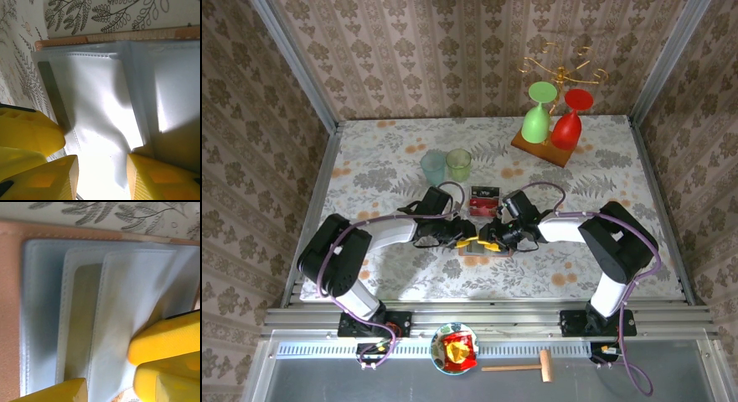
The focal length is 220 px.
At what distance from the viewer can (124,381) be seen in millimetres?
152

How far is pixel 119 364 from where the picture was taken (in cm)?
13.6

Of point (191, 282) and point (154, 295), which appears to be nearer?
point (154, 295)

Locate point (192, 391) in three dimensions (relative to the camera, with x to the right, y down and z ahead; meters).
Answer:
(0.032, 0.030, 0.072)

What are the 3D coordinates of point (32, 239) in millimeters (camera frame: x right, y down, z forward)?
(-23, -21, 77)

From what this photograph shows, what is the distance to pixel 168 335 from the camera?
132 millimetres

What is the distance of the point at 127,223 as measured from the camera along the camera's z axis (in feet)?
0.35

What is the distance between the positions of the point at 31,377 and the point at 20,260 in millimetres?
50

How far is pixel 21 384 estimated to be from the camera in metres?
0.09

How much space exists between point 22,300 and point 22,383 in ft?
0.12

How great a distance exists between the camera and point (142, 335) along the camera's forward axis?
0.444 ft

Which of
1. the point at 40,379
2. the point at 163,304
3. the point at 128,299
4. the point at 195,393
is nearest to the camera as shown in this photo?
the point at 195,393

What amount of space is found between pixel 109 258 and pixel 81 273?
0.056 ft

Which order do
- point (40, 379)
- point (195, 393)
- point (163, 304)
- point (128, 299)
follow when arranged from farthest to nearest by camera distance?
point (163, 304)
point (128, 299)
point (40, 379)
point (195, 393)

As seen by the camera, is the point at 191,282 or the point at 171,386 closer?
the point at 171,386

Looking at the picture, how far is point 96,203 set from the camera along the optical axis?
9.1 centimetres

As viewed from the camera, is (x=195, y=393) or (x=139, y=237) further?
(x=139, y=237)

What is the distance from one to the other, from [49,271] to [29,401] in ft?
0.15

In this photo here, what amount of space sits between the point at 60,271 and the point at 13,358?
1.51 inches

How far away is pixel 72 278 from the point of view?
91 mm

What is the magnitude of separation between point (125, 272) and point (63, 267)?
0.123ft

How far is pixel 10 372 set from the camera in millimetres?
89

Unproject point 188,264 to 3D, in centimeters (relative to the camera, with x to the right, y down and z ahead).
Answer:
(6.3, -2.7, 15.4)
